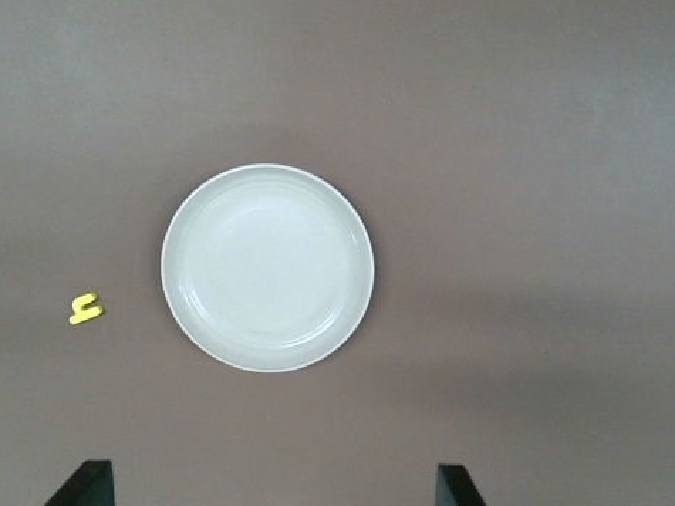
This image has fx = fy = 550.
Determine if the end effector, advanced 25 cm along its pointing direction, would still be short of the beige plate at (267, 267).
yes

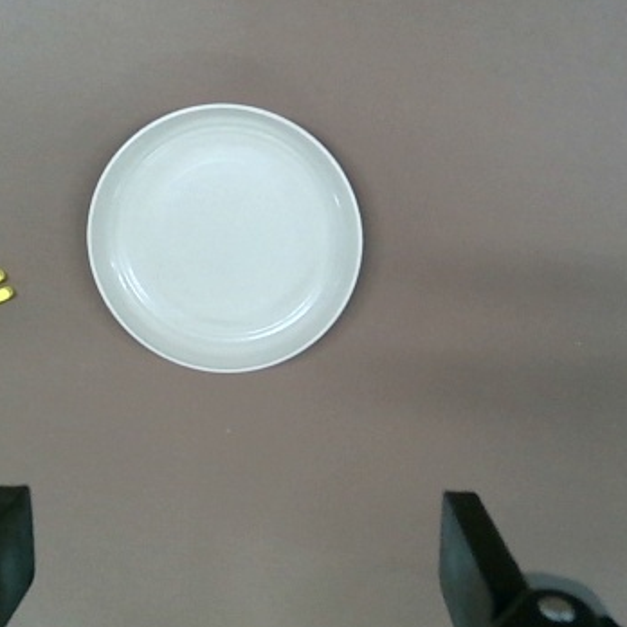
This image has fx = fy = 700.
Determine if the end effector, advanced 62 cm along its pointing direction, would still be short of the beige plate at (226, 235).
no

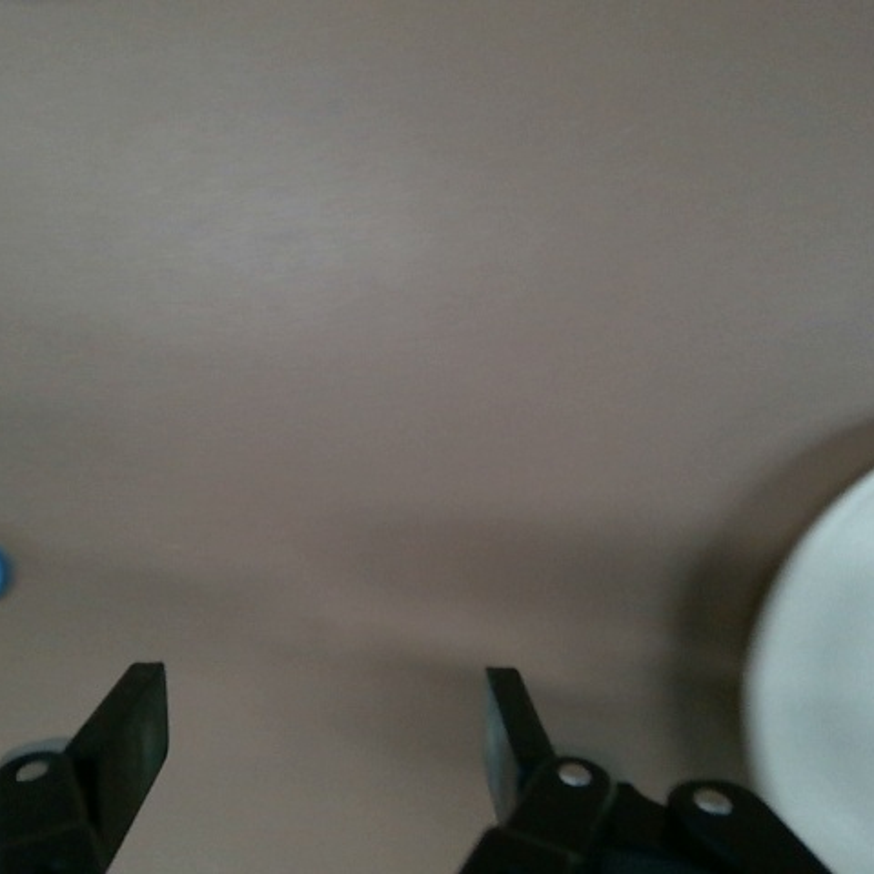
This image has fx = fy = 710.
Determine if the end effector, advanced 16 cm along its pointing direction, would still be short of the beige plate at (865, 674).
no

